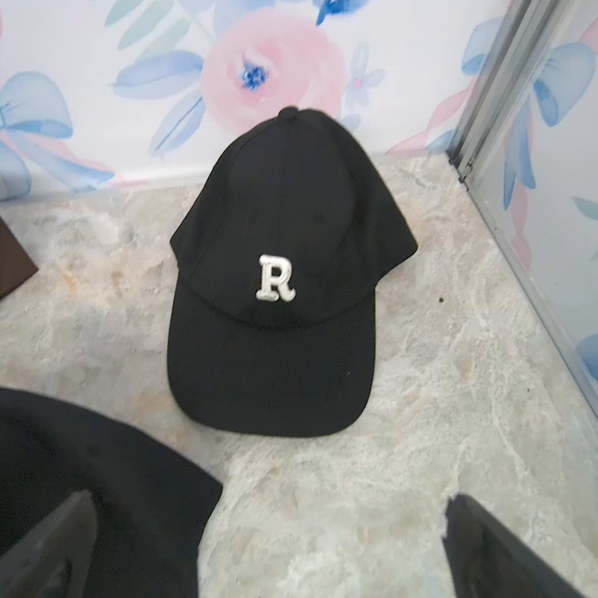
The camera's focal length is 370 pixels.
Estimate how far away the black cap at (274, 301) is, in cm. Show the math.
Real size ≈ 23.3 cm
Endpoints: (233, 431), (333, 120)
Apparent size = √((333 - 233)² + (431 - 120)²) = 327 px
Distance from the camera = focal length × real size / apparent size = 370 × 23.3 / 327 = 26.4 cm
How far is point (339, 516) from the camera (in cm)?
25.4
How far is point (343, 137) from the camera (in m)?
0.30
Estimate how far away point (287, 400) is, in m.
0.27
